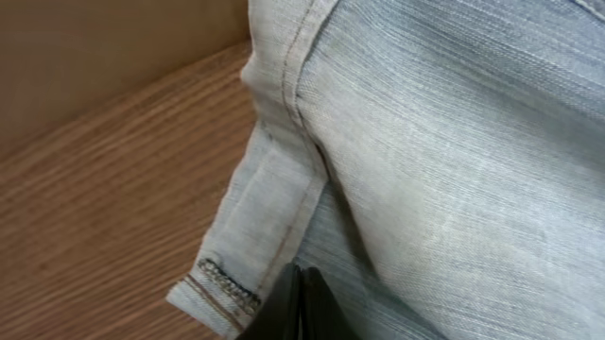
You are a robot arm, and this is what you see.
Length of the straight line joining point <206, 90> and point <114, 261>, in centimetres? 9.9
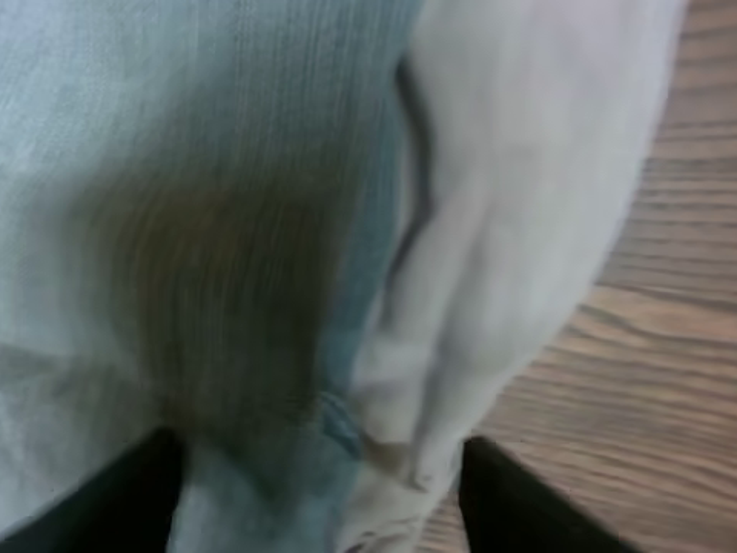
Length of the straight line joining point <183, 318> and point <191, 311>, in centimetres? 0.2
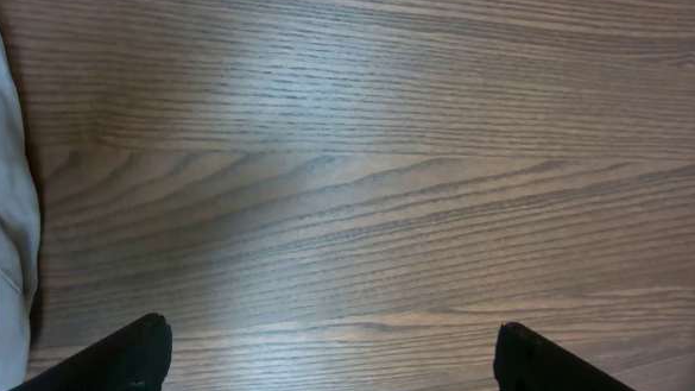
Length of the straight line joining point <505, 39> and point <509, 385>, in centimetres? 24.7
